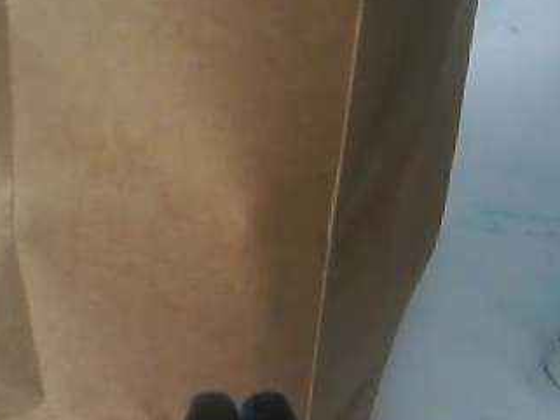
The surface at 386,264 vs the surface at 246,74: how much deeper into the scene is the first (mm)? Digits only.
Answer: 47
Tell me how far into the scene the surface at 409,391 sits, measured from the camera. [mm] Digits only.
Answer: 342
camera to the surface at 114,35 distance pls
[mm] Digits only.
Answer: 182
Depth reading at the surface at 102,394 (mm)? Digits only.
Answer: 226
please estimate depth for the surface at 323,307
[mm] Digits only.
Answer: 187
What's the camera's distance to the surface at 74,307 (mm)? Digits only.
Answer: 215
